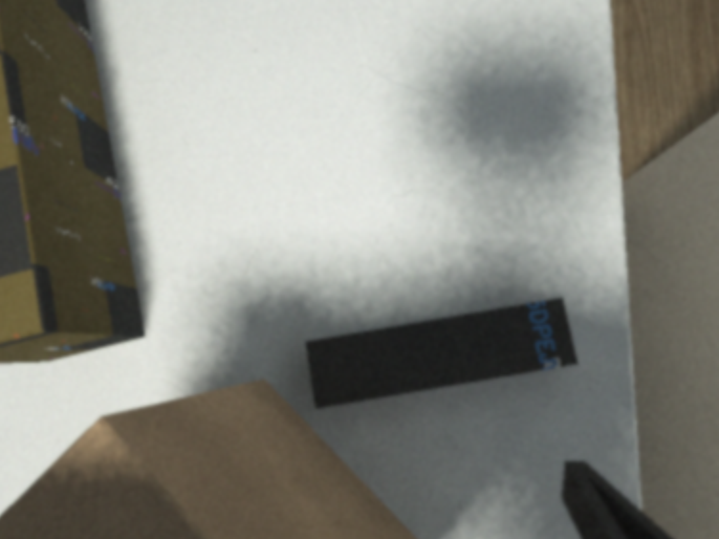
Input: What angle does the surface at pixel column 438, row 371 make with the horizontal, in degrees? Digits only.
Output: 0
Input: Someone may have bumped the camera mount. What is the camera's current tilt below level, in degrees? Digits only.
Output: 82
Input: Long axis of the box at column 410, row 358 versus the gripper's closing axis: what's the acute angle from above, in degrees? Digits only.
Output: 9
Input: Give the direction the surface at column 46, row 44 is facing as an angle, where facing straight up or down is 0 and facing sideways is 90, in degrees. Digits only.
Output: 90
